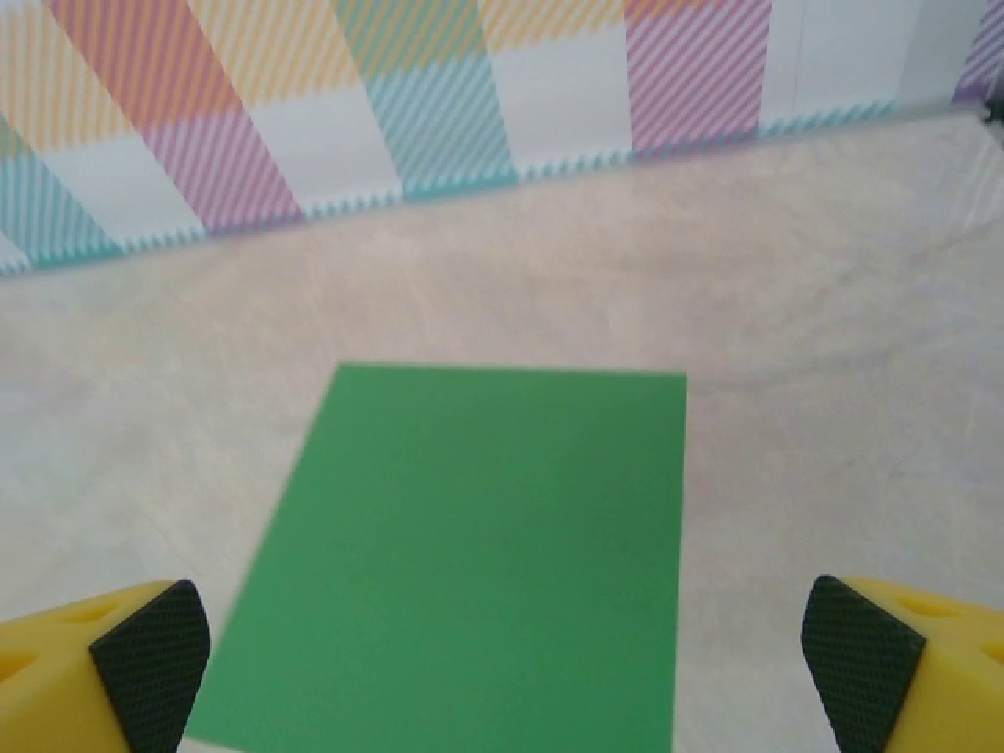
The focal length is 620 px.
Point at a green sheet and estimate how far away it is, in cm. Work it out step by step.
Position in the image: (461, 584)
Opposite edges: (258, 557), (676, 569)
Size in pixels = √((676 - 258)² + (569 - 557)²) = 418 px
Physical size ≈ 19.4 cm
Distance from the camera = focal length · physical size / size in pixels = 620 · 19.4 / 418 = 28.8 cm
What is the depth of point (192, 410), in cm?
36.7
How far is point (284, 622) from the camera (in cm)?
27.3
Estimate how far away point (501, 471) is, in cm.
29.6
